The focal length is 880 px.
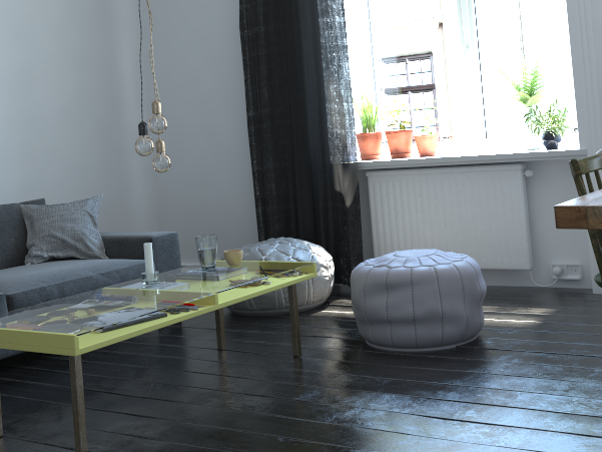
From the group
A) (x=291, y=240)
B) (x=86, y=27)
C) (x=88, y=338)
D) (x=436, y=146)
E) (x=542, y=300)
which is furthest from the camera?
(x=86, y=27)

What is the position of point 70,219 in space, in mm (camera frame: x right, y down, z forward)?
(-1284, -36, 4953)

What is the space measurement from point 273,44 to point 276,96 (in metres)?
0.34

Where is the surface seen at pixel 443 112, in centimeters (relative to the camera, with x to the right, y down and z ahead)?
(92, -73, 568)

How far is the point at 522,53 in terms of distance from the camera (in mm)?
5334

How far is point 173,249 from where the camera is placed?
4953 mm

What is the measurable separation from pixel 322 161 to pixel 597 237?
291 centimetres

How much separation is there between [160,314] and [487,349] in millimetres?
1452

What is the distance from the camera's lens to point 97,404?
350 cm

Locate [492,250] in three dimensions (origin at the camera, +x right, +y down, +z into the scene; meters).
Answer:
(1.10, 0.13, 5.13)

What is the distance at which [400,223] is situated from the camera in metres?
5.44

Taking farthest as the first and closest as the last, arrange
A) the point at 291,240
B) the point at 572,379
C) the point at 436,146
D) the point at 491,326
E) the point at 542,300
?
the point at 436,146, the point at 291,240, the point at 542,300, the point at 491,326, the point at 572,379

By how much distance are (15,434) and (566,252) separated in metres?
3.10

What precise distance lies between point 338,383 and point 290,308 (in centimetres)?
53

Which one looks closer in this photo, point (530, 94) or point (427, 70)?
point (530, 94)

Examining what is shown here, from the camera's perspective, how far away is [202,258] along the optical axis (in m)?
3.99

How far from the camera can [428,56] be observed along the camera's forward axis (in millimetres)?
5679

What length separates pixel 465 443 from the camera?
110 inches

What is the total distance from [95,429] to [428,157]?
277cm

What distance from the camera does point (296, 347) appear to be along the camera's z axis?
3.97 meters

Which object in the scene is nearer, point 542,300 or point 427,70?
point 542,300

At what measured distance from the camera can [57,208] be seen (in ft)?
16.4

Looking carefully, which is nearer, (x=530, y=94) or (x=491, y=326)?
(x=491, y=326)
